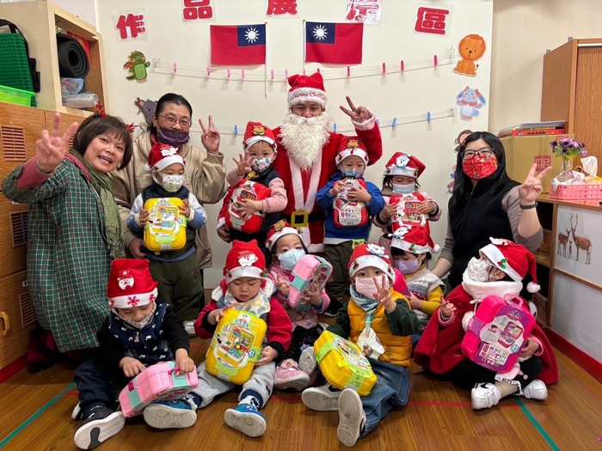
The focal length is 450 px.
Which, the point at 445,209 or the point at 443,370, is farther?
the point at 445,209

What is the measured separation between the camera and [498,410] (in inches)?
79.3

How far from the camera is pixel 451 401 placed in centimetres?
209

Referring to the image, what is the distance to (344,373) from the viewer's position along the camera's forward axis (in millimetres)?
1829

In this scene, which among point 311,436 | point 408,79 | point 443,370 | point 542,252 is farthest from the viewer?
point 408,79

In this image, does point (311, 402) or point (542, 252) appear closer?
point (311, 402)

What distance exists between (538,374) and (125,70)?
369 centimetres

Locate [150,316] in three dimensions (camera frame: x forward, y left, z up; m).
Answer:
(2.04, 0.68, -0.41)

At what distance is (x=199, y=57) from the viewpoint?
12.4ft

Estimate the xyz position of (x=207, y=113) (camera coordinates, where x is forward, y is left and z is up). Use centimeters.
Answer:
(384, 80, 95)

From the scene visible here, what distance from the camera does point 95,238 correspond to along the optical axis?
2.39 m

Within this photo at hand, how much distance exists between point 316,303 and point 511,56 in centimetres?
285

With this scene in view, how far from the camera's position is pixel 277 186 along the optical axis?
9.68 ft

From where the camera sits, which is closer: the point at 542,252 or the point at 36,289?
the point at 36,289

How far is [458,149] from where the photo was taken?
2.96m

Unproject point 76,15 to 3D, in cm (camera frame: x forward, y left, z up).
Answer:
(371, 185, 174)

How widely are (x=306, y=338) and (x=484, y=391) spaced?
0.93 m

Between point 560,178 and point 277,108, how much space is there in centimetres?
219

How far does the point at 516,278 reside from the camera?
2.06 meters

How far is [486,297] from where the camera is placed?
6.75ft

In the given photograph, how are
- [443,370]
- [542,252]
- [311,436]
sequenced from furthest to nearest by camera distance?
[542,252], [443,370], [311,436]

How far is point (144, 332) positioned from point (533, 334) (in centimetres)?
182

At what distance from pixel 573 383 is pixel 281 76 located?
2963mm
